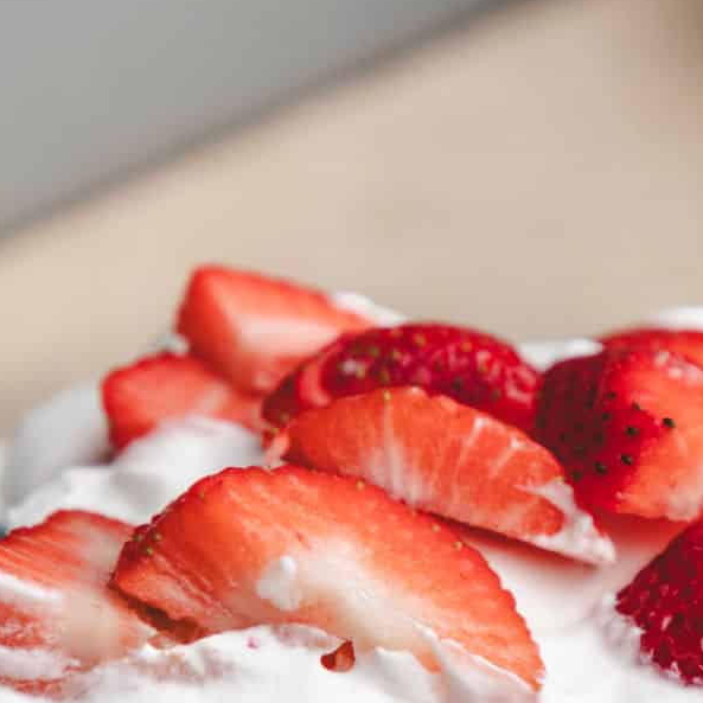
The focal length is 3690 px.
Prompt: From where this photo was taken, how far away is the sliced strawberry @ (321,568)?
Response: The camera sees the sliced strawberry @ (321,568) at a depth of 285 mm.

Prompt: So how long's the sliced strawberry @ (321,568)?
Response: The maximum extent of the sliced strawberry @ (321,568) is roughly 31 mm.

